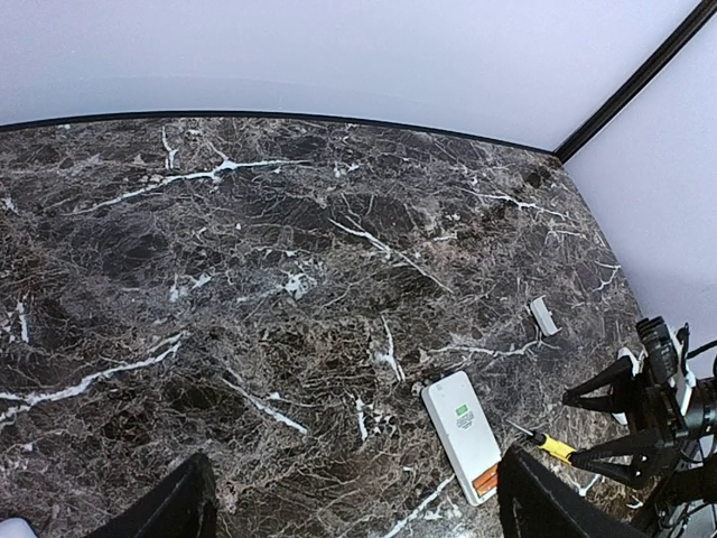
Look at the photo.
farther from camera (pixel <183, 315> vs pixel <670, 140>) ... Pixel <670, 140>
pixel <56, 374> depth estimate ... 24.5 cm
pixel <629, 402> depth (from camera) ... 29.9 cm
pixel <303, 424> depth from viewpoint ... 31.2 cm
pixel <264, 184> ↔ pixel <629, 402> distance ... 45.7 cm
pixel <264, 184> z distance from camera ... 42.0 cm
pixel <221, 68> z distance from camera ... 41.2 cm
